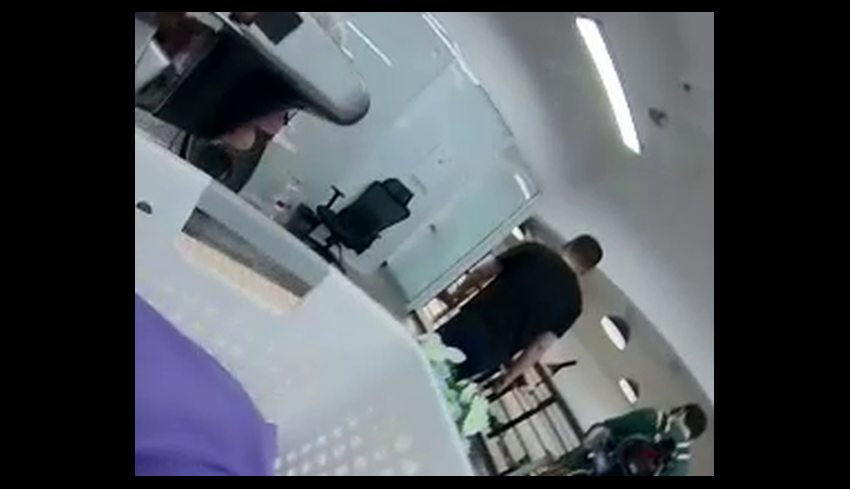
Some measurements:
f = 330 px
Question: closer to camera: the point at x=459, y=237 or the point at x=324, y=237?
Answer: the point at x=324, y=237

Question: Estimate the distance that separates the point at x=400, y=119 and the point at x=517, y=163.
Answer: approx. 152 cm

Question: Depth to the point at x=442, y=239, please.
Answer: approx. 437 cm

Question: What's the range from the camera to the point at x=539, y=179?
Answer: approx. 438 cm

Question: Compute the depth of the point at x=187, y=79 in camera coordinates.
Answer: approx. 17 cm

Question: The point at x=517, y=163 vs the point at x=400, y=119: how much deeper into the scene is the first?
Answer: approx. 84 cm

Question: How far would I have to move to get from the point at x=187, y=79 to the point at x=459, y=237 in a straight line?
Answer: approx. 432 cm

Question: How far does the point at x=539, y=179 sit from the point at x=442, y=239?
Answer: approx. 135 cm

